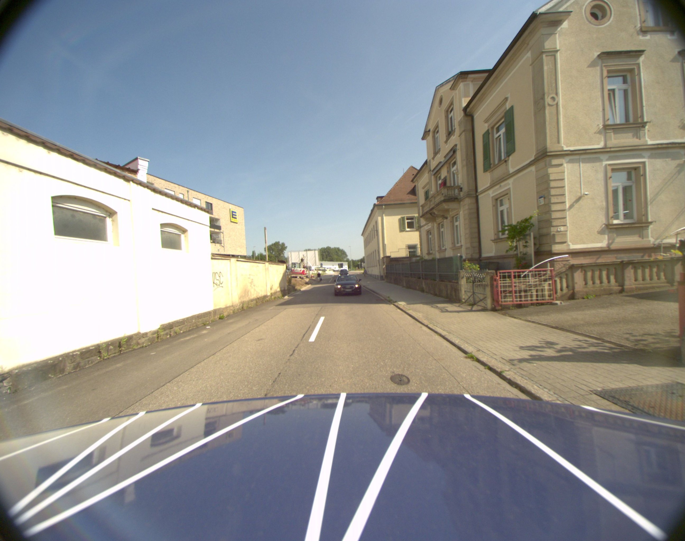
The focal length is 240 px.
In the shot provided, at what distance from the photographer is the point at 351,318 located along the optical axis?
8381 millimetres

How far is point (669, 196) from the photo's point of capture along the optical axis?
882 cm

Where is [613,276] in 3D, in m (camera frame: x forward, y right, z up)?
(7.10, 7.96, -0.09)

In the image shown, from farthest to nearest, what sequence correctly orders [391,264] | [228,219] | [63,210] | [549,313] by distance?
[228,219]
[391,264]
[549,313]
[63,210]

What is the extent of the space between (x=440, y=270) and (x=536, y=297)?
13.9 feet

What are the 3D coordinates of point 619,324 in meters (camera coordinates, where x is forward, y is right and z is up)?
(5.07, 5.81, -1.08)

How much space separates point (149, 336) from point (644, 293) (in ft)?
44.6

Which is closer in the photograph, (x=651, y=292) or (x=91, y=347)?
(x=91, y=347)

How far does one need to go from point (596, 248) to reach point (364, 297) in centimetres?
1039

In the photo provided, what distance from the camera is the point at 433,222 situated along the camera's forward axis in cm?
1909

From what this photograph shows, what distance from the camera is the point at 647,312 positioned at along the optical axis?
5.48 metres

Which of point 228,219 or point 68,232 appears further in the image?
point 228,219

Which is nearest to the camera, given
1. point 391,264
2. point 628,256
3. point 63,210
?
point 63,210

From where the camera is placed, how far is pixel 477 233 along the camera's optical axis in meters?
13.7

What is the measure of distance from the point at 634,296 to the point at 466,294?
4254 mm

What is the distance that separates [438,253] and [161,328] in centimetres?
1766

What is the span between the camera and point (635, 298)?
6.59 metres

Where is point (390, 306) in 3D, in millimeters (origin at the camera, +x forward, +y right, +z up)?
(10751, 2085, -1506)

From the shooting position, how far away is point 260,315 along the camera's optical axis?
10.4 m

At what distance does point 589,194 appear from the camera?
887 cm

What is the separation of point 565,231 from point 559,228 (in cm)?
24

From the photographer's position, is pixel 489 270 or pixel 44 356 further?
pixel 489 270

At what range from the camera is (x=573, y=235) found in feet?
29.2
